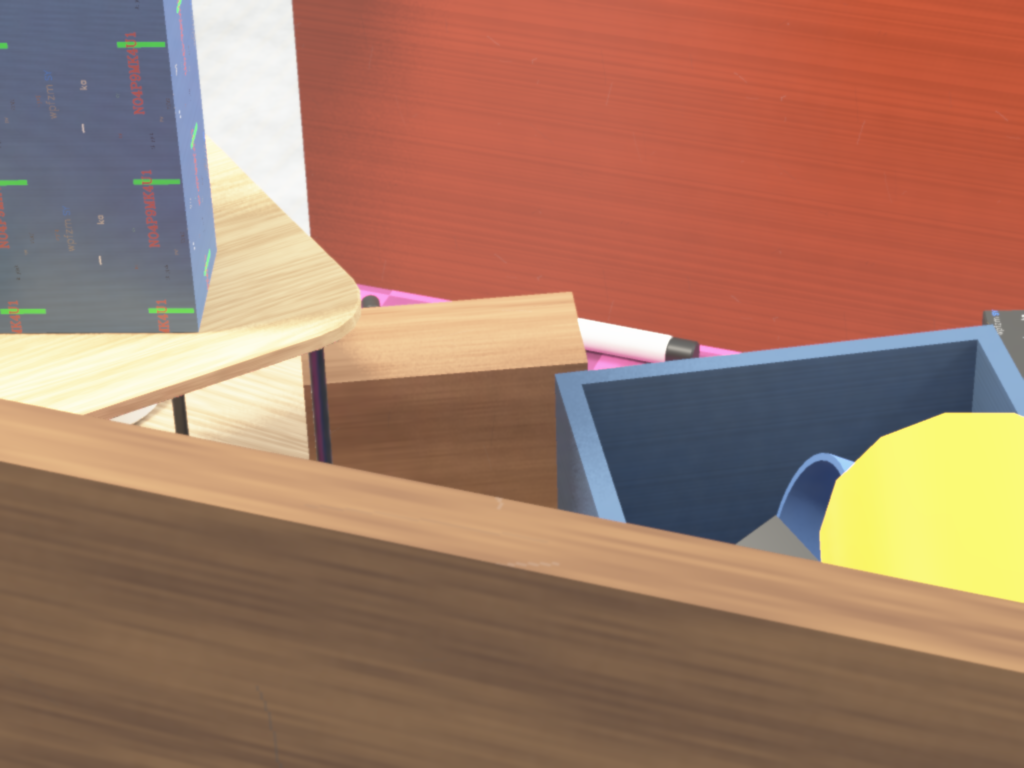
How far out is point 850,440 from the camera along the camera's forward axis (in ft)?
4.18

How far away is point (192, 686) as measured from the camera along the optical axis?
59.1 centimetres

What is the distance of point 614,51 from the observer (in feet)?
5.64

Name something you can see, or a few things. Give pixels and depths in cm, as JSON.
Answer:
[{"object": "block", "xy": [453, 393], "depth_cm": 130.6}]

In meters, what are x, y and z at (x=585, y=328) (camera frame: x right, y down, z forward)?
(0.038, -0.029, 1.462)

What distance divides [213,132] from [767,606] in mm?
2564

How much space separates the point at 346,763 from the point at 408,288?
4.255 feet

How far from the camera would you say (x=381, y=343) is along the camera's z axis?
1.32 metres

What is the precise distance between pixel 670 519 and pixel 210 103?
189.9cm

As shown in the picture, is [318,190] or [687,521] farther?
[318,190]

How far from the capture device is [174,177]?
1.09 m

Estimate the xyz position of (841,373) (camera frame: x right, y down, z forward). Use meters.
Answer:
(0.147, -0.005, 1.252)

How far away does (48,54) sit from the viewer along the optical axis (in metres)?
1.06

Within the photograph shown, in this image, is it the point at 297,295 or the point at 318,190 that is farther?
the point at 318,190

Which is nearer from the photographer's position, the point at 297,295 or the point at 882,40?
the point at 297,295

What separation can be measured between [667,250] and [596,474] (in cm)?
62.5

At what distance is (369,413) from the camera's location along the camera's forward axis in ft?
4.29

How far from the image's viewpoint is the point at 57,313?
112.5cm
